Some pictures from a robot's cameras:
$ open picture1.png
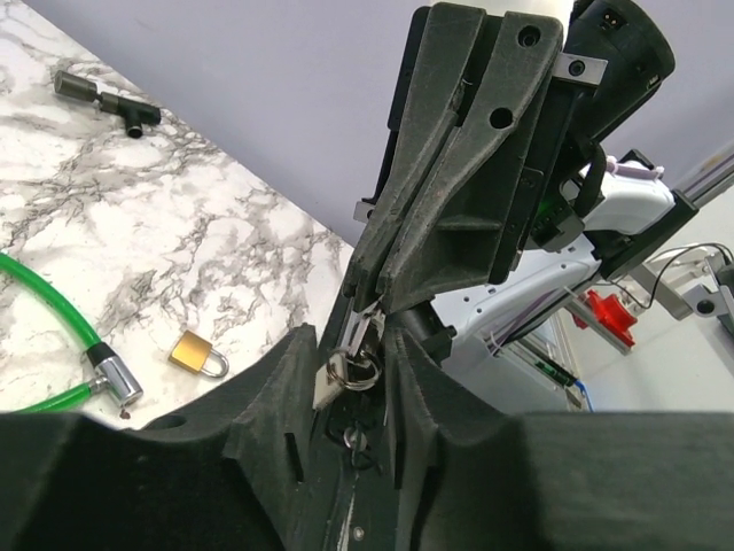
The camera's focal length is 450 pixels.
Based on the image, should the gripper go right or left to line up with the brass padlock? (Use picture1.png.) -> Left.
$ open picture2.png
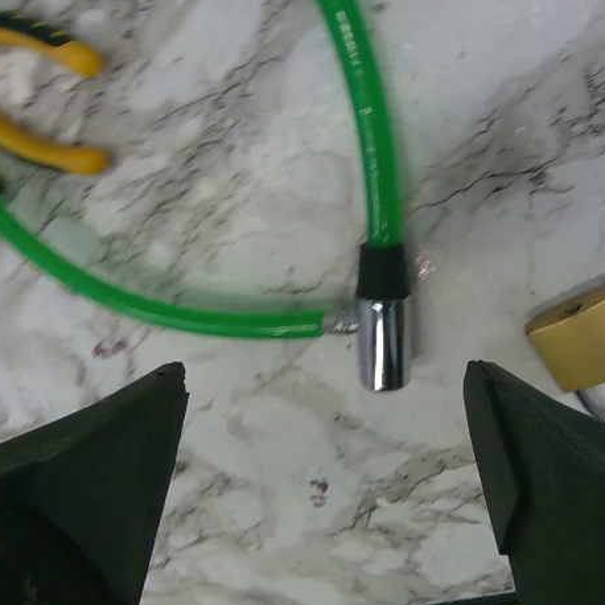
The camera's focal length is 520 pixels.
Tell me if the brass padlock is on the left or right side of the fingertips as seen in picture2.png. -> Right.
